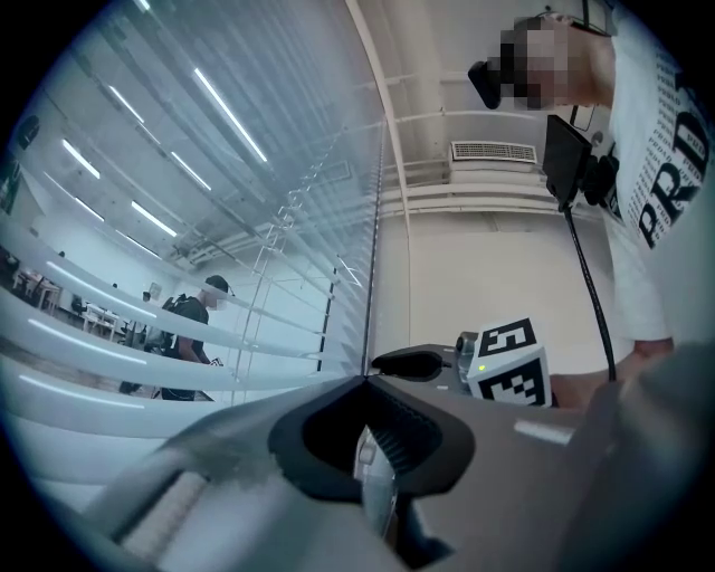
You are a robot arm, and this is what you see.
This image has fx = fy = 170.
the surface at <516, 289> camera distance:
1.24 metres
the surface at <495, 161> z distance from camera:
1.09 metres
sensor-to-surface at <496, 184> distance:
1.21 metres
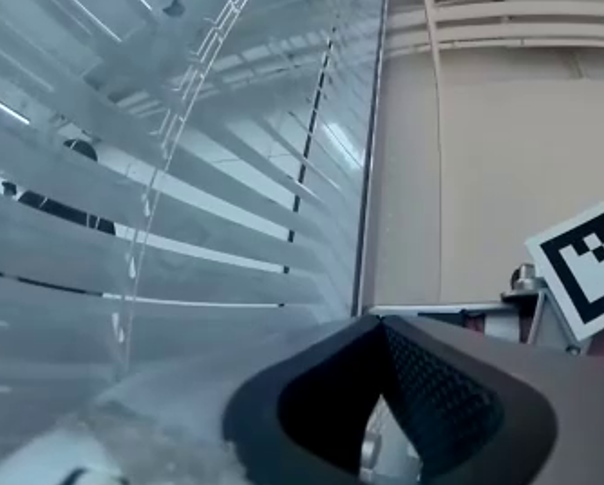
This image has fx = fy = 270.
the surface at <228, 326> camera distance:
0.14 metres
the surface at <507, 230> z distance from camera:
1.11 metres
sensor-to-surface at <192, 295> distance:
0.13 metres
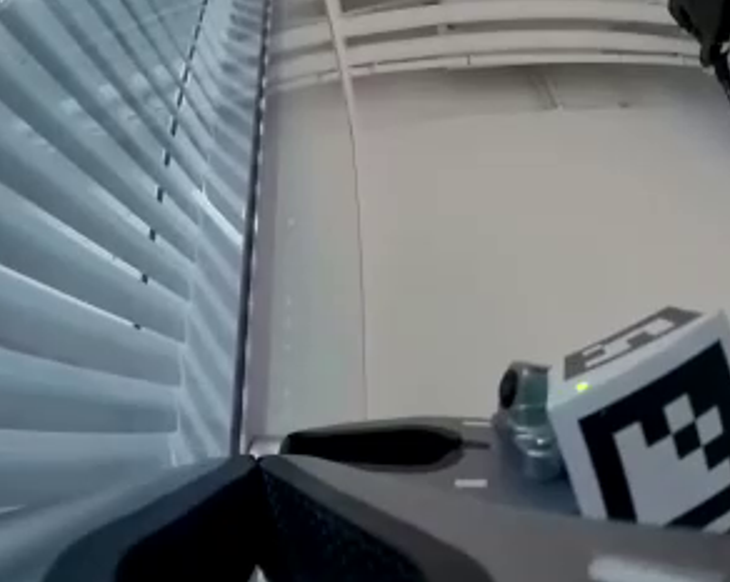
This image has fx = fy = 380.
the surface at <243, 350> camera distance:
0.18 metres
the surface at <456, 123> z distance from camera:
1.75 metres
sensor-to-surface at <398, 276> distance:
1.48 metres
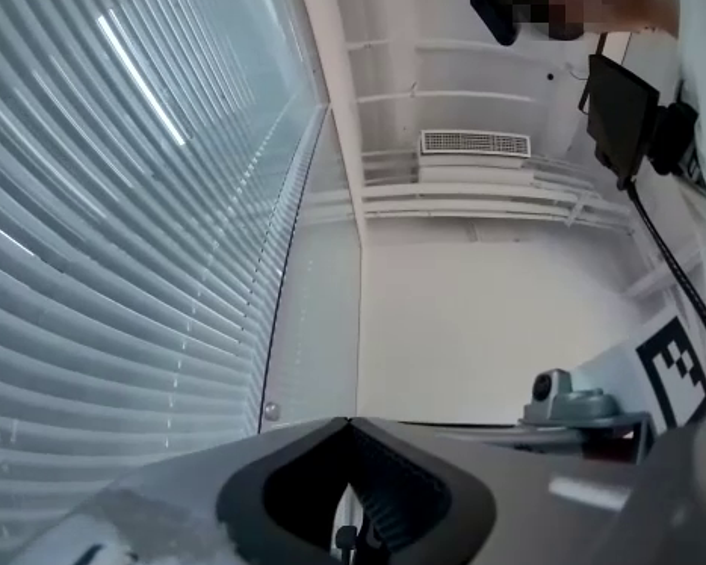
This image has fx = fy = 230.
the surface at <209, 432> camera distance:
0.23 metres
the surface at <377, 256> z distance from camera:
1.92 metres
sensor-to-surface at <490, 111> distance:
1.58 metres
